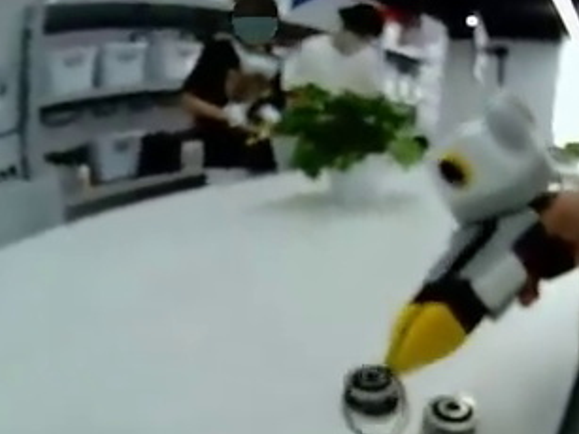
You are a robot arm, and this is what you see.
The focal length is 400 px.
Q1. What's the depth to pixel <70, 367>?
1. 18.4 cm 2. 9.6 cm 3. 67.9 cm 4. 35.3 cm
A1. 4

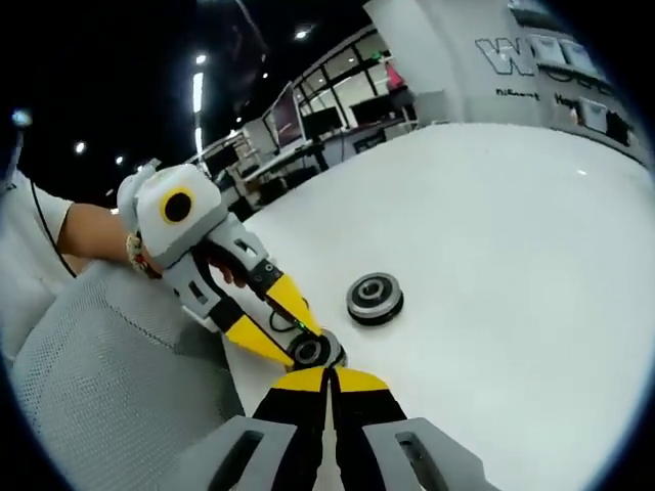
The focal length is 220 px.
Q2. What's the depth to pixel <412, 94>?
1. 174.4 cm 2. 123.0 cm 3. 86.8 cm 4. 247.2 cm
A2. 1

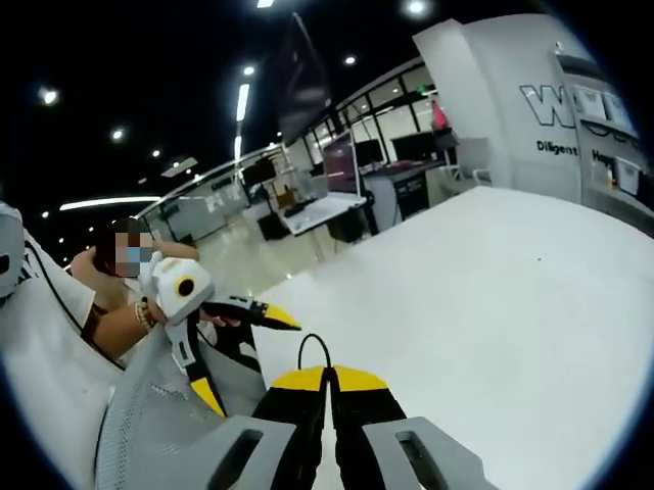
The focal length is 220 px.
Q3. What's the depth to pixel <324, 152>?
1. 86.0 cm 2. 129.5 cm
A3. 1

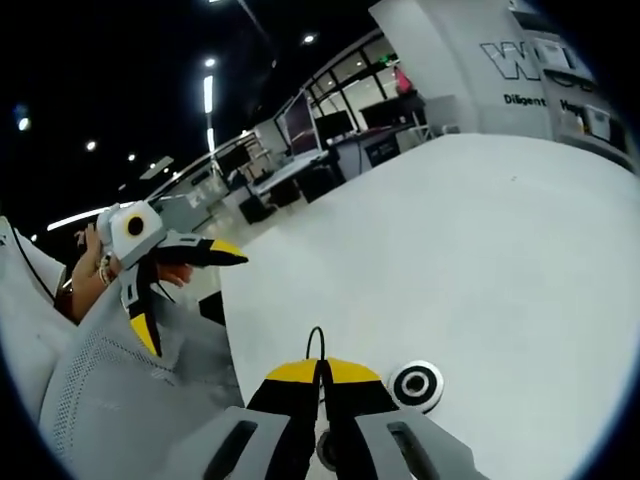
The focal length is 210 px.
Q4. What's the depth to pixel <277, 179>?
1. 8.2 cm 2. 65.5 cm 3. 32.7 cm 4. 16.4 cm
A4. 2

